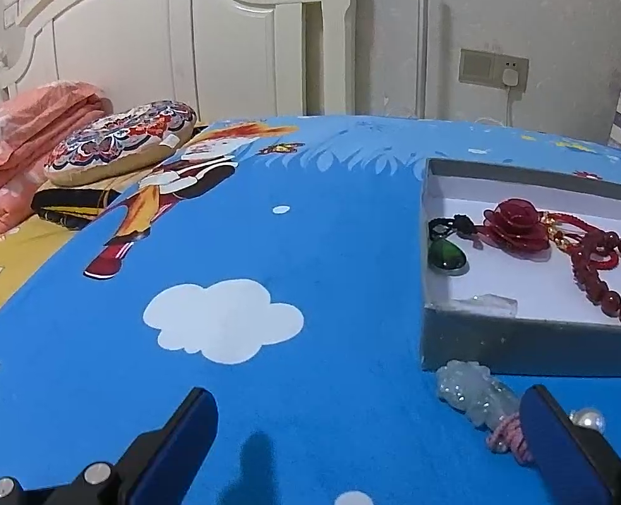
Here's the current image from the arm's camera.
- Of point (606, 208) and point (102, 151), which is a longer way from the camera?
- Point (102, 151).
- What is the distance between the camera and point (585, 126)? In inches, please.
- 31.8 inches.
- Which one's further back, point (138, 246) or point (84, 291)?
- Point (138, 246).
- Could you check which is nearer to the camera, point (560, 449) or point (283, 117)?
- Point (560, 449).
